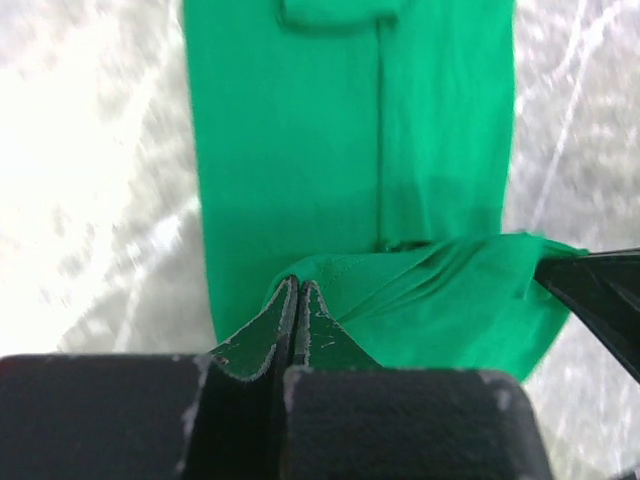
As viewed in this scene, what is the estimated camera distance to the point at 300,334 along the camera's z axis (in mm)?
94

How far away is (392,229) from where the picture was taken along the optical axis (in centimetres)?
24.9

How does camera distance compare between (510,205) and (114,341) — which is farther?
(510,205)

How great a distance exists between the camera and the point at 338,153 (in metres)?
0.231

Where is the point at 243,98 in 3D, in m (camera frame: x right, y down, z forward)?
(-0.040, -0.074, 0.205)

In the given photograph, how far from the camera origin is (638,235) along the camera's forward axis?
38.9 centimetres

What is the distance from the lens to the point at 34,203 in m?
0.172

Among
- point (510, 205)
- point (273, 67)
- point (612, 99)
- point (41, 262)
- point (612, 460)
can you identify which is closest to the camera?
point (41, 262)

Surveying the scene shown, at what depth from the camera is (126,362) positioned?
0.033 metres

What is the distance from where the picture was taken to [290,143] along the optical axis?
0.218 metres

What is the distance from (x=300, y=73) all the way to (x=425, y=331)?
169mm

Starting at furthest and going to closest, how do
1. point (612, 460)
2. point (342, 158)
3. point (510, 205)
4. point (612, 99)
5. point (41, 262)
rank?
1. point (612, 460)
2. point (612, 99)
3. point (510, 205)
4. point (342, 158)
5. point (41, 262)

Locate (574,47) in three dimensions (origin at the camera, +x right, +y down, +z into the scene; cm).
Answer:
(21.0, -15.8, 32.3)

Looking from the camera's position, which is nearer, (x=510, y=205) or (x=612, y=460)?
(x=510, y=205)

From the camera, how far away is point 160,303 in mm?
198

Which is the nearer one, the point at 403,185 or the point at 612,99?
the point at 403,185

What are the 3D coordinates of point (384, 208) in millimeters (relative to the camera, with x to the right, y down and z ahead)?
(40, -20, 245)

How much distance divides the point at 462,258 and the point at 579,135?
18.7 centimetres

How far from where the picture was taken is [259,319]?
10.3cm

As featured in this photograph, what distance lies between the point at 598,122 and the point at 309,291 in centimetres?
35.1

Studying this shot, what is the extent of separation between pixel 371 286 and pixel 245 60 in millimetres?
142

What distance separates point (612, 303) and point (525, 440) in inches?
8.25

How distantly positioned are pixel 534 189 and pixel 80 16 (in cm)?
31.8
